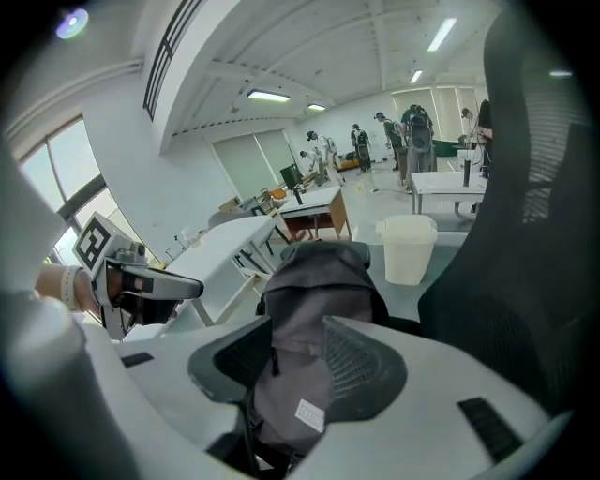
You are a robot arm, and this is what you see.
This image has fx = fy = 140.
Give me the difference in range between the point at [406, 246] and the grey-black bag near [314, 281], the first being farther. (in m) Just the number.

0.37

What's the 3D distance the point at [354, 173] to the grey-black bag near [314, 281], in m? Just the number.

4.99

Depth to the point at [239, 190], please. (in m) Just the number.

3.36

Please report the distance between the lens and the point at [374, 169]. (in m) Just the number.

3.94

Tell me how far into the scene the point at [354, 173] sits, measured from the camera. (in m) Just the number.

4.22

Depth of the point at [418, 253] from the viewer, in m? Just the number.

0.59

